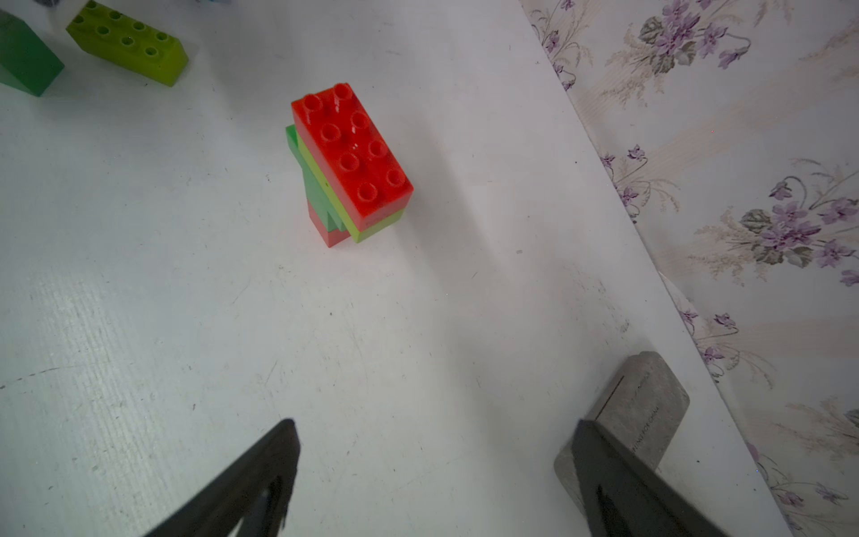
> Using clock directions with 12 straight ahead, is the lime brick located at [112, 36] nearer 9 o'clock or 3 o'clock for someone behind the camera facing the same way?
[1] 3 o'clock
[2] 9 o'clock
2
> Which way in the image would the grey block located at [642, 403] need to slide to cover the lime brick located at [112, 36], left or right?
[1] right
[2] left
2
> Suppose the picture is shown in a mirror. Does the grey block located at [642, 403] then appear on the right?
[1] yes
[2] no
2
